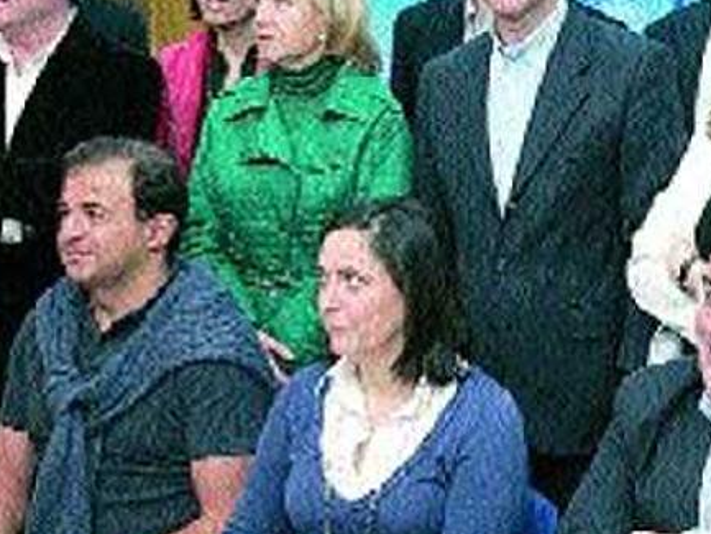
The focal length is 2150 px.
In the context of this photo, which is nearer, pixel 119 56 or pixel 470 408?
pixel 470 408

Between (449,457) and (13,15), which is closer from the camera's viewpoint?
(449,457)

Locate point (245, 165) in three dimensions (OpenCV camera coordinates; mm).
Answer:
(-185, -172, 3631)

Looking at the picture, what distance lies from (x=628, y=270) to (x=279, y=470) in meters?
0.65

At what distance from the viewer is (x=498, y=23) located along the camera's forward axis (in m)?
3.57

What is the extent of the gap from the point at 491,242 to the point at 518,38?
1.12 ft

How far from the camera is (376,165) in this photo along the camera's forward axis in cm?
360

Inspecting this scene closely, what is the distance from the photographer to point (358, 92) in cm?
360

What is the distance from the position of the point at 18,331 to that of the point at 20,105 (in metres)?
0.40

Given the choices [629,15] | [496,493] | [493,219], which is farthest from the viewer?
[629,15]

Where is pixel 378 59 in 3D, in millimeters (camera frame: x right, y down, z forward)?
(39, -351, 3648)

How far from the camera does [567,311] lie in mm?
3495

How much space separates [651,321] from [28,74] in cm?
120

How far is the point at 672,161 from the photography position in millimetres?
3427

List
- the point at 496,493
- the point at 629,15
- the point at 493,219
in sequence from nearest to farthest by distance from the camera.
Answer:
the point at 496,493 → the point at 493,219 → the point at 629,15

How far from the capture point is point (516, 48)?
3542 mm

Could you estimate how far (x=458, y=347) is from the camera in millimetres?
3129

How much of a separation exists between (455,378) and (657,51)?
712 millimetres

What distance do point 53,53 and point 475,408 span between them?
1173 mm

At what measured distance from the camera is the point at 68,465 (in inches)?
134

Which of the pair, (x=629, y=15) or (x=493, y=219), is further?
(x=629, y=15)

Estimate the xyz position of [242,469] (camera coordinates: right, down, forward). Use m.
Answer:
(-0.18, 0.31, 3.35)

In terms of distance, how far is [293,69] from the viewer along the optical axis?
3615 millimetres
